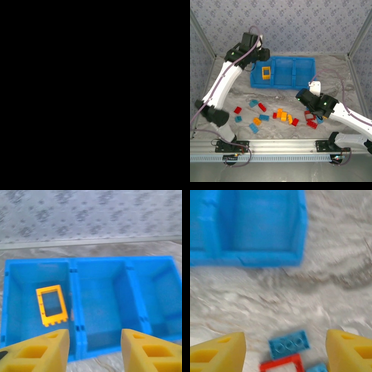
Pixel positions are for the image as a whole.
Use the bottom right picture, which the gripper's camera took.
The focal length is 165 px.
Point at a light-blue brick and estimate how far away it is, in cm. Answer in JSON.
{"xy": [289, 343], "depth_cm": 26.6}
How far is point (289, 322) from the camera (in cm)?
30.0
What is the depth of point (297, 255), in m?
0.28
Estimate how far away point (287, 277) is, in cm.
33.5
